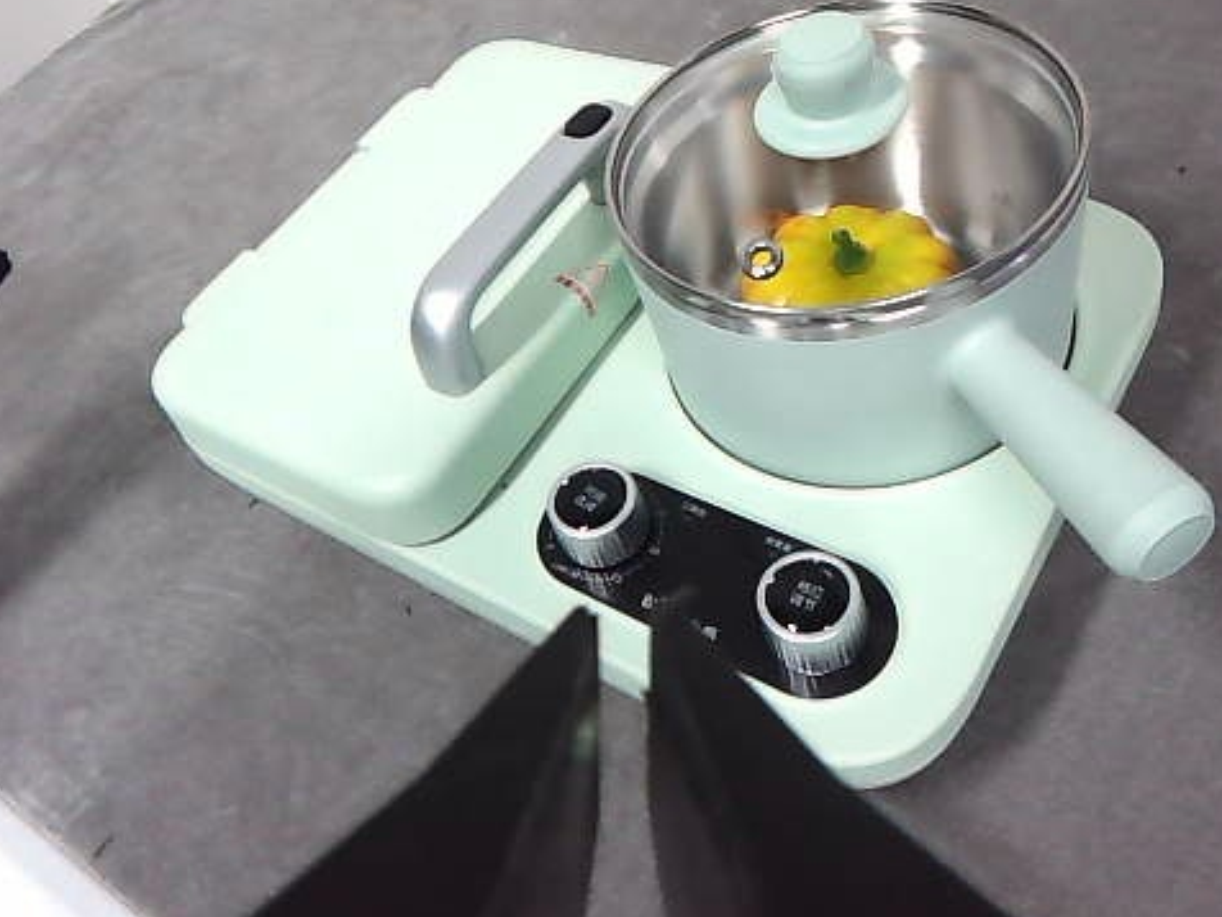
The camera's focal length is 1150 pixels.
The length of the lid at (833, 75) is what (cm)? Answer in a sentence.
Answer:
The overall length of the lid at (833, 75) works out to 15.5 cm.
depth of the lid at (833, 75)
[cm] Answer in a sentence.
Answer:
From the lens, the lid at (833, 75) is about 35.8 cm away.
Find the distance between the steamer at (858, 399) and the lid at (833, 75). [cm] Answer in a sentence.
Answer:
The distance of the steamer at (858, 399) from the lid at (833, 75) is about 10.1 cm.
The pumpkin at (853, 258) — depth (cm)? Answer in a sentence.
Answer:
The estimated depth of the pumpkin at (853, 258) from the camera is 39.8 cm.
